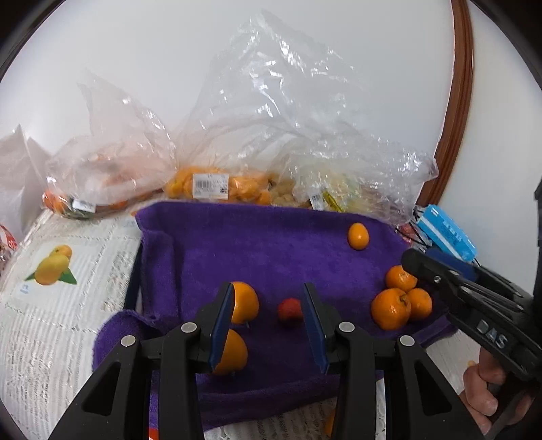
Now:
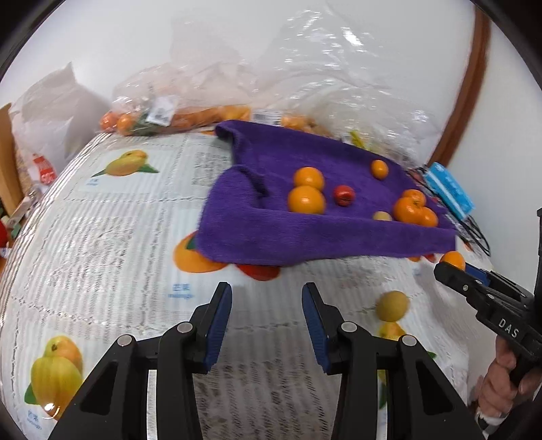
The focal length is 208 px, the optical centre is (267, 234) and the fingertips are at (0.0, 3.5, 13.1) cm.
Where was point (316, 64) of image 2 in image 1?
[245, 113]
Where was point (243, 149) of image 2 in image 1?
[157, 255]
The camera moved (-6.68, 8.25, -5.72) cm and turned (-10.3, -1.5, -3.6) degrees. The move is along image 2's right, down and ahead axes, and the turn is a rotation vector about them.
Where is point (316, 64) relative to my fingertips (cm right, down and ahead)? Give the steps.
Match in image 1: (245, 113)
Lens distortion: too large to triangulate
Estimated depth ~ 18.1 cm
Right of the camera ~ 5.8 cm
Down from the camera ~ -20.3 cm
Offset = (right, down, depth) - fingertips = (5.8, -20.3, 18.1) - (0.0, 3.5, 13.1) = (5.8, -23.8, 5.0) cm
Between the fingers? no
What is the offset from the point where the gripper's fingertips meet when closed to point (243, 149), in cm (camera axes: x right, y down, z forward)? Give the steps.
Match in image 1: (157, 255)
Lens distortion: too large to triangulate
Estimated depth ~ 23.0 cm
Right of the camera ~ -2.8 cm
Down from the camera ~ -10.1 cm
Offset = (right, down, depth) - fingertips = (-2.8, -10.1, 23.0) - (0.0, 3.5, 13.1) = (-2.8, -13.6, 9.9) cm
Between the fingers? no
